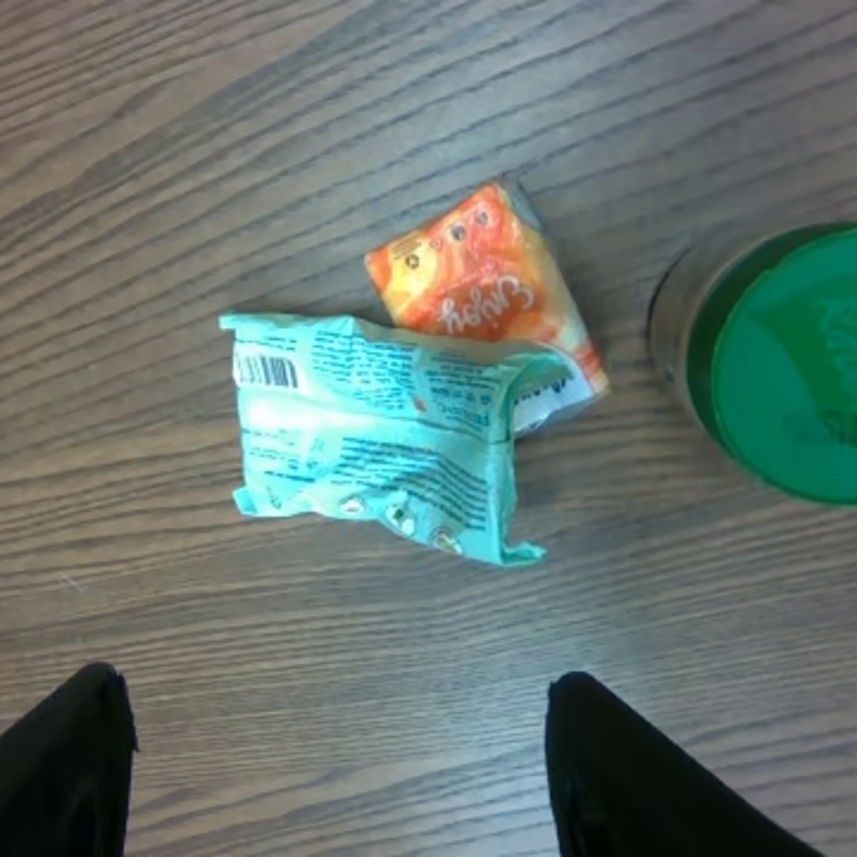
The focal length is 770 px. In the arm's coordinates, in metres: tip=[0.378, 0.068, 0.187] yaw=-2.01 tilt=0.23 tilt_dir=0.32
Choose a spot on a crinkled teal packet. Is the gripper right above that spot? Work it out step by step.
Crinkled teal packet: at (377, 429)
Spot straight below the gripper: (440, 415)
Error right in the picture: about -0.021 m
Error up in the picture: about -0.008 m
Picture right, in the arm's axes = (cos(yaw), sin(yaw)) = (cos(-2.01), sin(-2.01)) = (-0.425, -0.905)
Picture up, in the arm's axes = (-sin(yaw), cos(yaw)) = (0.905, -0.425)
Move = error right * picture right + error up * picture up = -0.021 * (-0.425, -0.905) + (-0.008) * (0.905, -0.425) = (0.002, 0.022) m
Target = tip + move = (0.378, 0.068) + (0.002, 0.022) = (0.380, 0.090) m
Length of the move = sqrt(0.002^2 + 0.022^2) = 0.022 m
Lined up (within 0.02 m)? 0.022 >= 0.02, so no
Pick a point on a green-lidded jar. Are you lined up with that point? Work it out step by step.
Green-lidded jar: at (853, 358)
Spot straight below the gripper: (440, 415)
Error right in the picture: about 0.096 m
Error up in the picture: about 0.028 m
Picture right, in the arm's axes = (cos(yaw), sin(yaw)) = (cos(-2.01), sin(-2.01)) = (-0.425, -0.905)
Picture up, in the arm's axes = (-sin(yaw), cos(yaw)) = (0.905, -0.425)
Move = error right * picture right + error up * picture up = 0.096 * (-0.425, -0.905) + 0.028 * (0.905, -0.425) = (-0.015, -0.099) m
Target = tip + move = (0.378, 0.068) + (-0.015, -0.099) = (0.363, -0.031) m
Length of the move = sqrt((-0.015)^2 + (-0.099)^2) = 0.100 m
Lined up (within 0.02 m)? 0.100 >= 0.02, so no
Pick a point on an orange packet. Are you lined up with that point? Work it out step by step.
Orange packet: at (482, 282)
Spot straight below the gripper: (440, 415)
Error right in the picture: about 0.010 m
Error up in the picture: about 0.039 m
Picture right, in the arm's axes = (cos(yaw), sin(yaw)) = (cos(-2.01), sin(-2.01)) = (-0.425, -0.905)
Picture up, in the arm's axes = (-sin(yaw), cos(yaw)) = (0.905, -0.425)
Move = error right * picture right + error up * picture up = 0.010 * (-0.425, -0.905) + 0.039 * (0.905, -0.425) = (0.031, -0.026) m
Target = tip + move = (0.378, 0.068) + (0.031, -0.026) = (0.409, 0.042) m
Length of the move = sqrt(0.031^2 + (-0.026)^2) = 0.040 m
Lined up (within 0.02 m)? 0.040 >= 0.02, so no
